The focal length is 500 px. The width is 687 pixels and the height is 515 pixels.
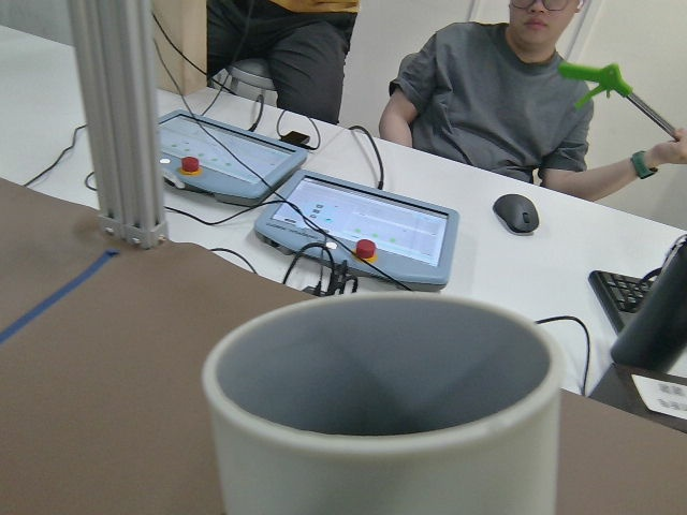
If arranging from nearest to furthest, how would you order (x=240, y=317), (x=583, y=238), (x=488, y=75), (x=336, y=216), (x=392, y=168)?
1. (x=240, y=317)
2. (x=336, y=216)
3. (x=583, y=238)
4. (x=392, y=168)
5. (x=488, y=75)

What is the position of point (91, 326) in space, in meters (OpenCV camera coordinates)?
(-0.223, 0.062, 0.437)

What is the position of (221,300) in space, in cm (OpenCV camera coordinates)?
(-12.1, 4.4, 48.8)

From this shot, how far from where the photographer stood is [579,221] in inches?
38.41

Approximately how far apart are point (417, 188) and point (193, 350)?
2.110 feet

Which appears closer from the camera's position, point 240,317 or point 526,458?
point 526,458

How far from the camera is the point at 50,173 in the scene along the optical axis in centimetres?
80.8

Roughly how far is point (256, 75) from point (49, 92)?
586mm

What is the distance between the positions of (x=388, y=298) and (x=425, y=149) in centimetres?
121.7

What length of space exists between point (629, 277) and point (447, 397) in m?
0.798

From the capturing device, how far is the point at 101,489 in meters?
0.328

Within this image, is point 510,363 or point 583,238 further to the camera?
point 583,238

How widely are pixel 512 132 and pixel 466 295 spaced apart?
2.348 ft

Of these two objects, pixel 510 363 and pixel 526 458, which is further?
pixel 510 363

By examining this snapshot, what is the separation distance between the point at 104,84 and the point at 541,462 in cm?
46.1

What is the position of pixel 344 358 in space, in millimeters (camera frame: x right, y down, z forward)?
(0, 32, 152)

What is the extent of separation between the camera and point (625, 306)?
74.2 centimetres

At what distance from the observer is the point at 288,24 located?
1420 mm

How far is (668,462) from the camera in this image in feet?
1.379

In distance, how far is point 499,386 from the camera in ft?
0.450

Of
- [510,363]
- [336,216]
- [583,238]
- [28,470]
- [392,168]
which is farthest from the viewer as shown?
[392,168]

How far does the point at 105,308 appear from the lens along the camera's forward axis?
456 mm

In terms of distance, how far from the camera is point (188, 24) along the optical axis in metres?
1.091
